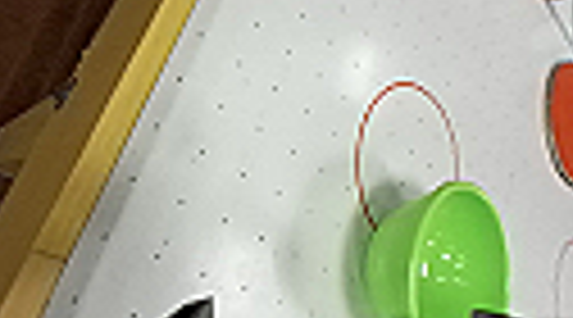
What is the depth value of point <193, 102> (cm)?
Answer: 19.5cm
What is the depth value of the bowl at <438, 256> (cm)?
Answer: 28.4cm
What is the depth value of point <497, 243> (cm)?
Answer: 27.4cm
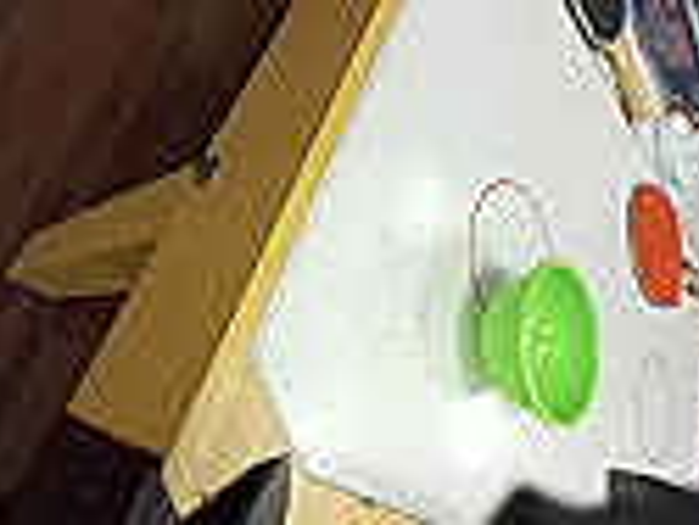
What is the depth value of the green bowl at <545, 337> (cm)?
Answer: 37.6cm
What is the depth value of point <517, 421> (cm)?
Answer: 38.2cm
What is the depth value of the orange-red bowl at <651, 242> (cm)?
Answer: 59.9cm
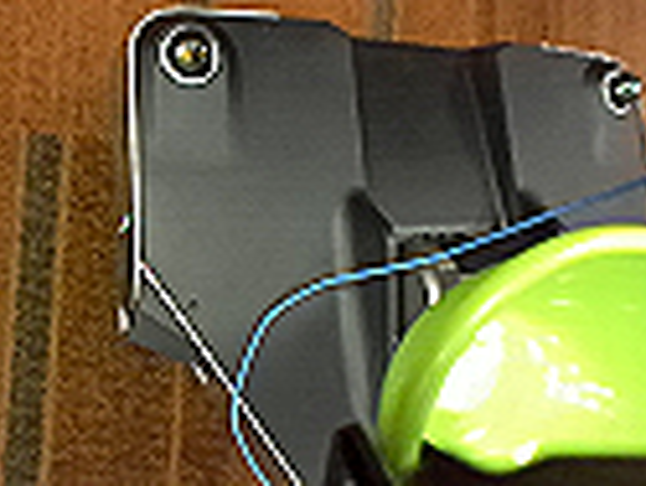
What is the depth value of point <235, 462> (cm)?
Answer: 72.1cm
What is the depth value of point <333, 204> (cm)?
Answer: 46.6cm
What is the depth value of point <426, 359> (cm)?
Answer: 14.7cm
